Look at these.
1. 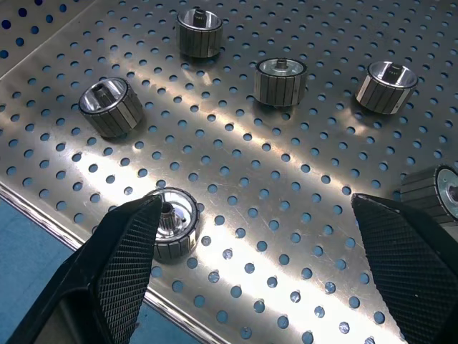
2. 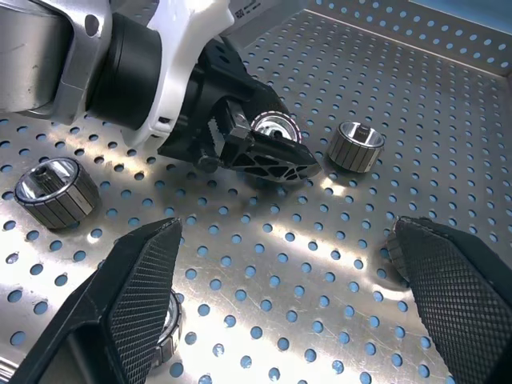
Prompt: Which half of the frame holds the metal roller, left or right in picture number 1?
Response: left

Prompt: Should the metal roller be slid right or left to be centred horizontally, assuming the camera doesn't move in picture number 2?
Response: left

